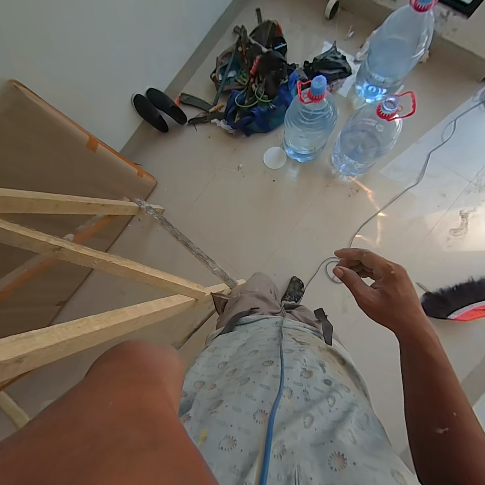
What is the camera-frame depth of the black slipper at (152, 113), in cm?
130.3
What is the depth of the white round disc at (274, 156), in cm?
132.2
